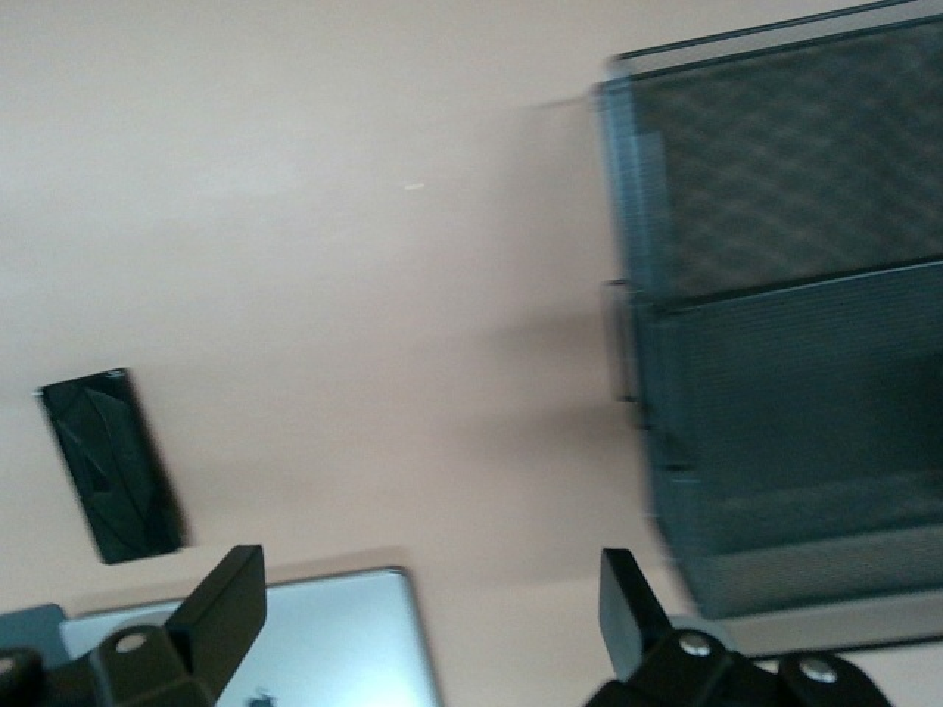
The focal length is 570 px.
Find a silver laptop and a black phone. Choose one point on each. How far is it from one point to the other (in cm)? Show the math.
Silver laptop: pixel (339, 644), depth ≈ 48.2 cm
Black phone: pixel (96, 419), depth ≈ 45.0 cm
Offset across the image ≈ 27.0 cm
Depth offset = 48.2 - 45.0 = 3.2 cm
Distance = √(offset across the image² + depth offset²) = √(27.0² + 3.2²) = 27.2 cm
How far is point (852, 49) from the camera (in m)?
0.377
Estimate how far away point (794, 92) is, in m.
0.384
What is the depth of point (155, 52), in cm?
39.6
